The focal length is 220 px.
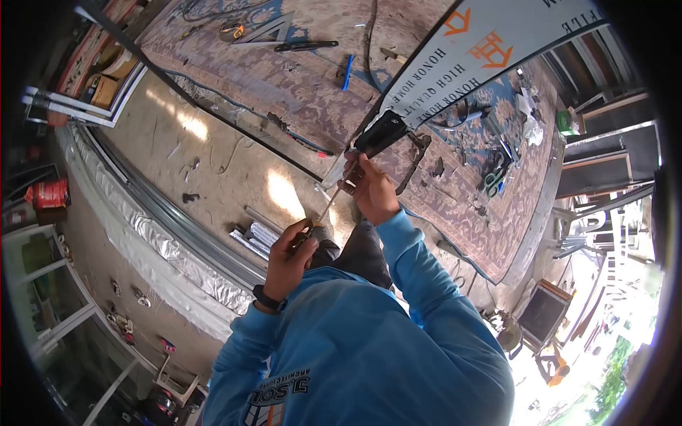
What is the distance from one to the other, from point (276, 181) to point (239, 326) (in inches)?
41.78

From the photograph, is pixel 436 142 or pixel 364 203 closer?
pixel 364 203

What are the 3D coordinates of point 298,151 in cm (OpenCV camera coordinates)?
(-23.0, -41.0, 126.7)

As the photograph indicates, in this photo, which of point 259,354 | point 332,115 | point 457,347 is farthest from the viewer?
point 332,115

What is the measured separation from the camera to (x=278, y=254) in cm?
37.0

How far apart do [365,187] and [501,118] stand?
69.6cm

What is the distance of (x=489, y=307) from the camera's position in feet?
5.174

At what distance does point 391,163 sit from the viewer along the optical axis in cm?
58.3

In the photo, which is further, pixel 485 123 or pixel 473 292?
pixel 473 292

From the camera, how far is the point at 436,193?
0.606 m

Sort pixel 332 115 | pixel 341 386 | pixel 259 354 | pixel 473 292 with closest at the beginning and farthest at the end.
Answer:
1. pixel 341 386
2. pixel 259 354
3. pixel 332 115
4. pixel 473 292

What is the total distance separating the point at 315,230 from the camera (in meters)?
0.400

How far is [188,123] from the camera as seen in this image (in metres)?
1.157

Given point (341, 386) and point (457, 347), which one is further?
point (457, 347)

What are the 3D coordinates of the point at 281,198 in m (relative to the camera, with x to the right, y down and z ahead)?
(-0.338, -0.126, 1.310)

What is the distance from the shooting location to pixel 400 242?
1.272 feet

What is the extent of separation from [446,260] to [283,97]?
1.523m

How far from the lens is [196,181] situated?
1.234 meters

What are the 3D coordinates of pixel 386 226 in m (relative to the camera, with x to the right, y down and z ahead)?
(0.091, 0.014, 0.394)

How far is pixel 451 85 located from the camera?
137 millimetres

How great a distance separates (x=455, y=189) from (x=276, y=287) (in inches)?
23.00

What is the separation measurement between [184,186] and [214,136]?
395 millimetres

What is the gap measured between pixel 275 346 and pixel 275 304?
4.32 inches
